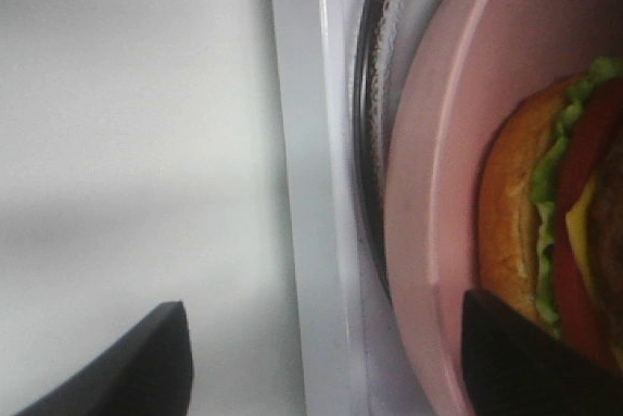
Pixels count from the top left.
**To centre the burger at [580, 244], which direction would be counterproductive to pan, left or right?**
left

**Would the part of the pink plate at [428, 168] be in the half of this photo touching the neighbouring image if the neighbour went on the left?**
no

**After flipping this image so top swaps with bottom, is the pink plate at [428, 168] on the left or right?**
right

